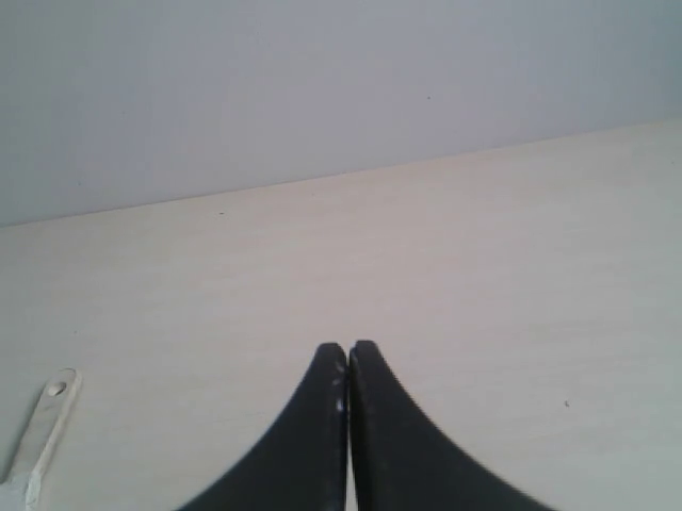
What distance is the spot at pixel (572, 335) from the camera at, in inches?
The camera is separated from the spot at pixel (572, 335) by 14.9 in.
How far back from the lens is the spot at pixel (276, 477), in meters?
In this image, the depth of the spot at pixel (276, 477) is roughly 0.069 m.
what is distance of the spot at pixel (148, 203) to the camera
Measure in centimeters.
The distance between the lens and the spot at pixel (148, 203) is 69.6 cm.
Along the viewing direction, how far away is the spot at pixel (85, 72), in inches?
The spot at pixel (85, 72) has a depth from the camera of 23.8 in.
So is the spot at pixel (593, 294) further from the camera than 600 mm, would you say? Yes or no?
no
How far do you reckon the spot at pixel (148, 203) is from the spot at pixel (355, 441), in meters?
The straight-line distance between the spot at pixel (148, 203) and the spot at pixel (355, 441) is 0.654 m.
